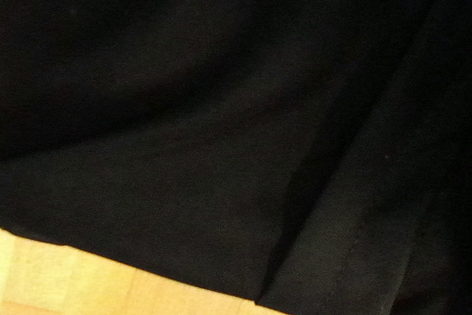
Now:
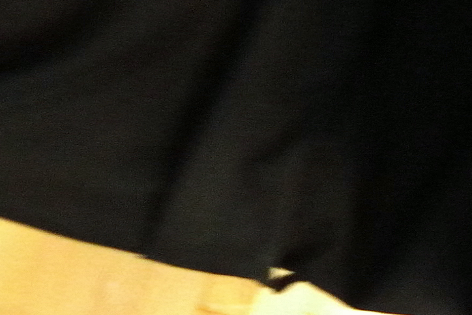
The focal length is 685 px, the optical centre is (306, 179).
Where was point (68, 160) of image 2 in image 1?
[194, 205]
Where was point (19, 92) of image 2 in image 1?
[153, 140]
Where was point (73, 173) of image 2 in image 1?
[198, 217]
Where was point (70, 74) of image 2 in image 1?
[204, 122]
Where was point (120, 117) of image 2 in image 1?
[248, 163]
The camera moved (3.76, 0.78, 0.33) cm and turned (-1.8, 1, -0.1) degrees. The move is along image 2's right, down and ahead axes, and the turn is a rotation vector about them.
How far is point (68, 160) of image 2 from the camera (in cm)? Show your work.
Match in image 1: (194, 205)
Lens distortion: small
With the camera's turn undone = (194, 205) rotated by (1.8, -1, 0.1) degrees = (182, 183)
Parallax in x = 182 - 68 = 114 px
Pixels from centre = 182 - 306 = -124 px
Depth = (focal length * move right - pixels from centre * move ahead) / parallax = (685 * 3.76 - (-124) * 0.33) / 114 = (2575.6 - (-40.92)) / 114 = 2616.52 / 114 = 23.0 cm
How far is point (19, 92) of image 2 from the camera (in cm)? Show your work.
Match in image 1: (153, 140)
Lens distortion: small
With the camera's turn undone = (153, 140) rotated by (1.8, -1, 0.1) degrees = (140, 118)
Parallax in x = 140 - 19 = 121 px
Pixels from centre = 140 - 306 = -166 px
Depth = (focal length * move right - pixels from centre * move ahead) / parallax = (685 * 3.76 - (-166) * 0.33) / 121 = (2575.6 - (-54.78)) / 121 = 2630.38 / 121 = 21.7 cm
